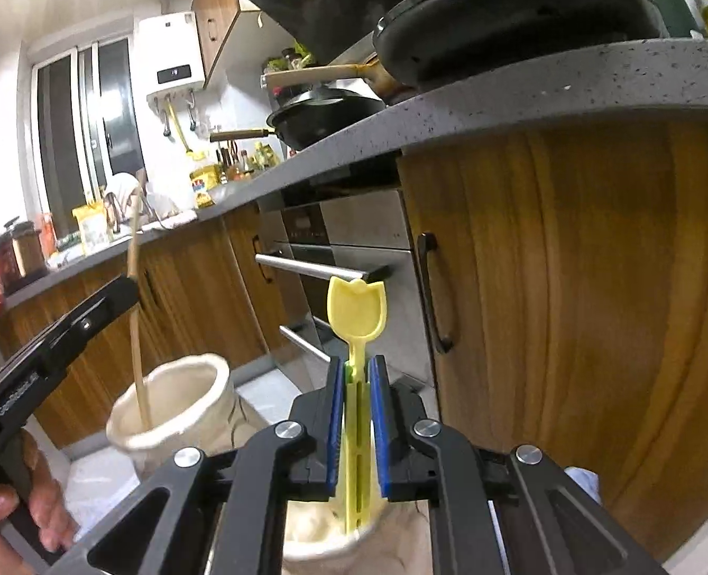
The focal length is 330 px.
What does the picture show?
A black gripper holds a yellow plastic utensil over a pale container in a kitchen with wood-grain cabinets and a grey countertop.
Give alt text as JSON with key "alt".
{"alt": "Gripper holding a yellow plastic utensil in a kitchen with wood-grain cabinets"}
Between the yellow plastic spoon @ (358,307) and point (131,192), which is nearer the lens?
yellow plastic spoon @ (358,307)
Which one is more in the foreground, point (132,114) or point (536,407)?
point (536,407)
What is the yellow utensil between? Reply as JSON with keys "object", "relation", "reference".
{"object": "yellow utensil", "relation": "between", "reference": "gripper jaws"}
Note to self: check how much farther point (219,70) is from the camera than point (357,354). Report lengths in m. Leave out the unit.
1.203
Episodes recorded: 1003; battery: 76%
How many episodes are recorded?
1003 episodes
